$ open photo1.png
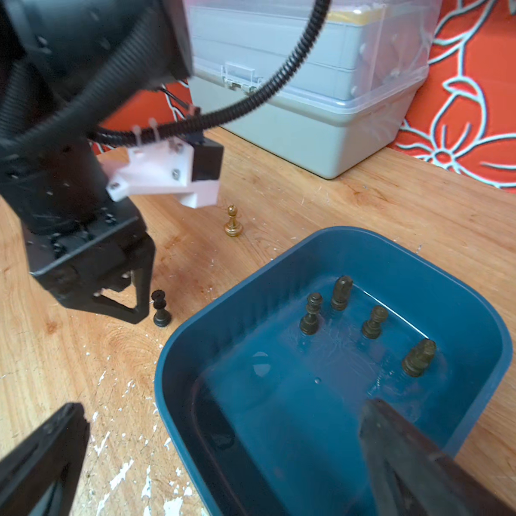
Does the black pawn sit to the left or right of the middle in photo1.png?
Left
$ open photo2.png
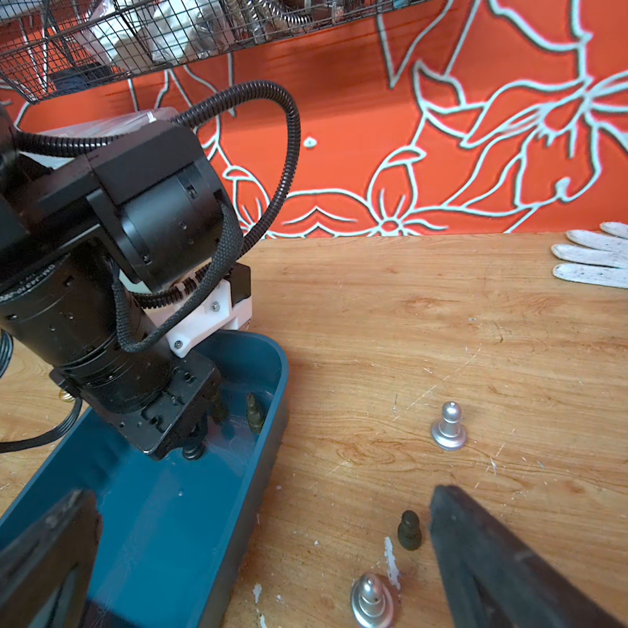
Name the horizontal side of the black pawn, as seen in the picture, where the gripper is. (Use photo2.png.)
Left
